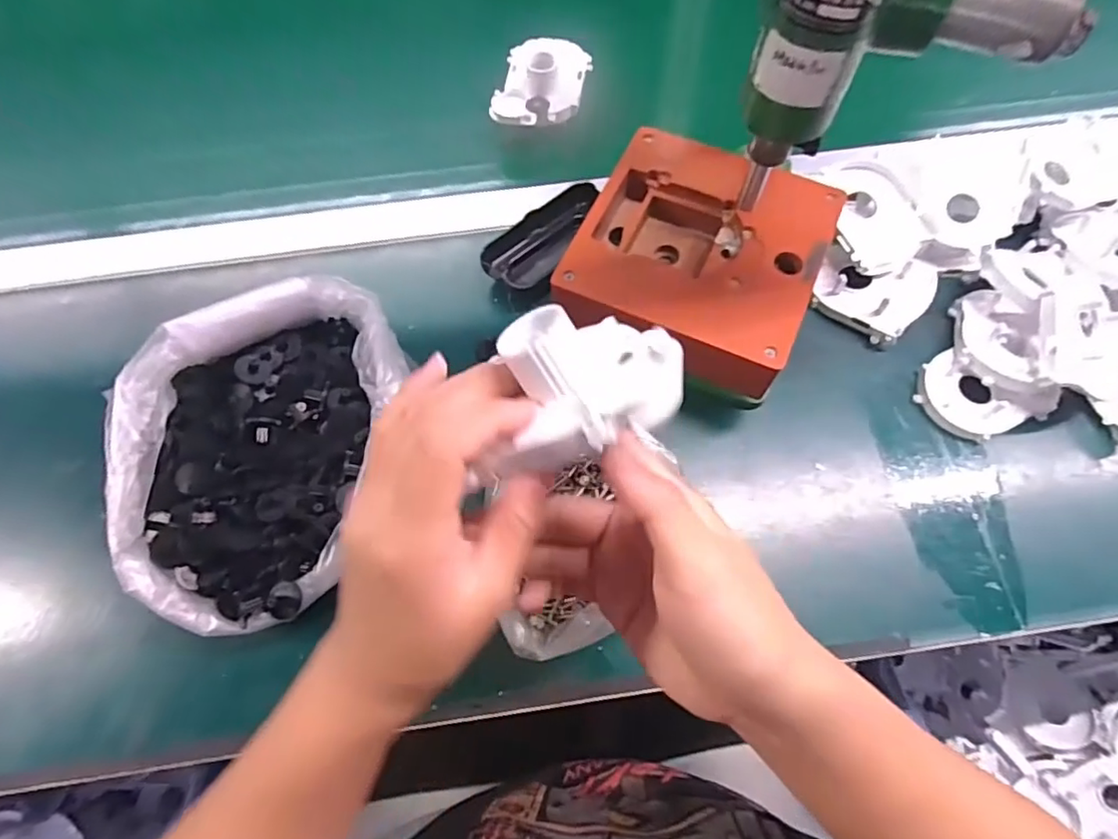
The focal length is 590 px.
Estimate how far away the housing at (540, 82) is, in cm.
49.4
